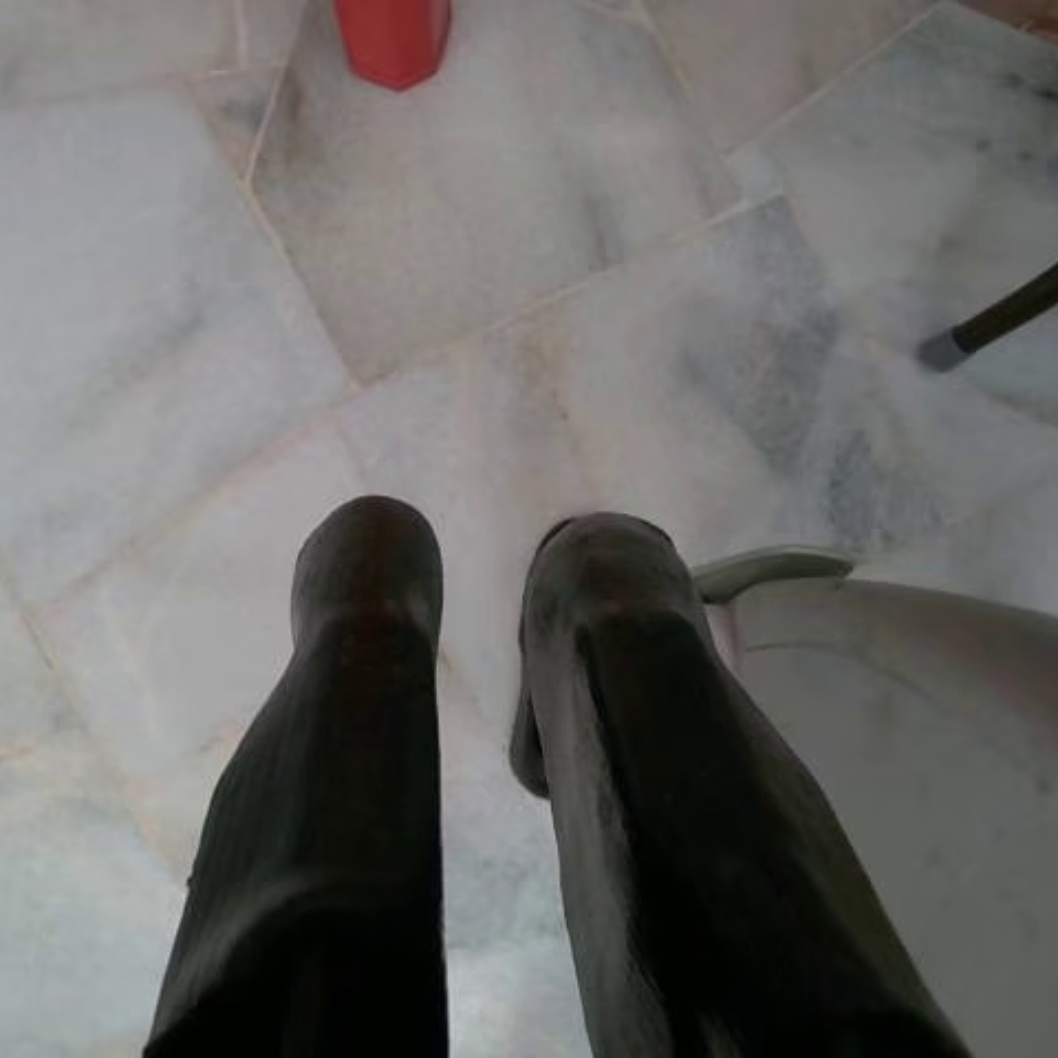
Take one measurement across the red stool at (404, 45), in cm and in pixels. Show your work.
Physical size ≈ 6.9 cm
Opposite edges: (347, 45), (444, 45)
Size in pixels = 444 - 347 = 97 px
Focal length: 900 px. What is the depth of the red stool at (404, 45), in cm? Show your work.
Depth = focal length * physical size / size in pixels = 900 * 6.9 / 97 = 64.0 cm
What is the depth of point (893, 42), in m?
0.651
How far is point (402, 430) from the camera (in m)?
0.650
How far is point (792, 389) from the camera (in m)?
0.651
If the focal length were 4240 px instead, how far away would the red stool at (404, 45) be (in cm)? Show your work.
Depth = focal length * physical size / size in pixels = 4240 * 6.9 / 97 = 301.6 cm
